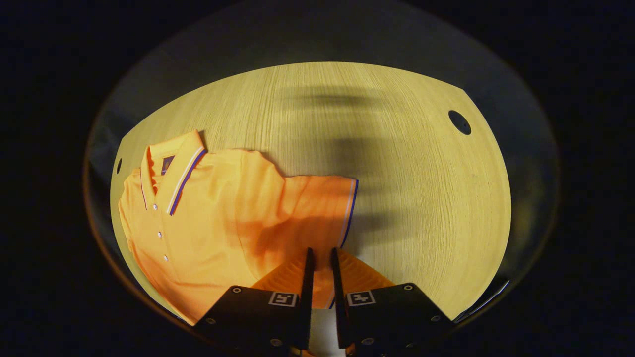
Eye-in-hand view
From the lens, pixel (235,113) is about 166mm away.
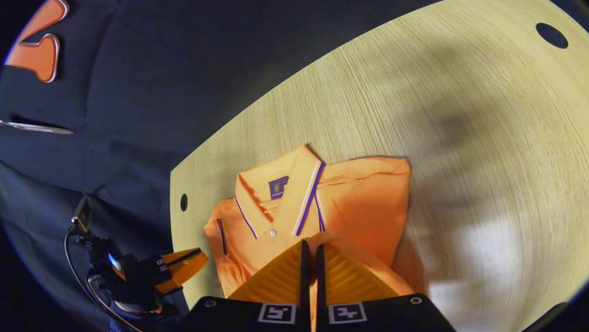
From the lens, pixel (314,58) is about 306mm away.
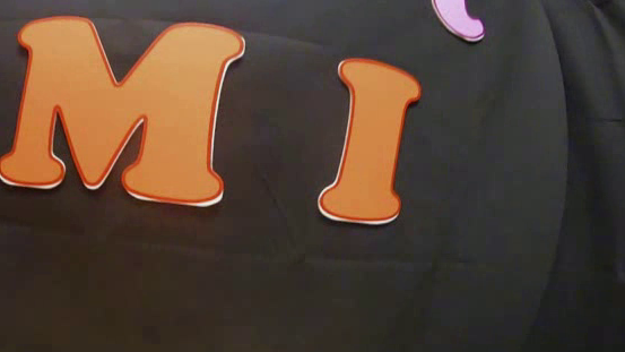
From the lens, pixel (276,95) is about 519mm away.
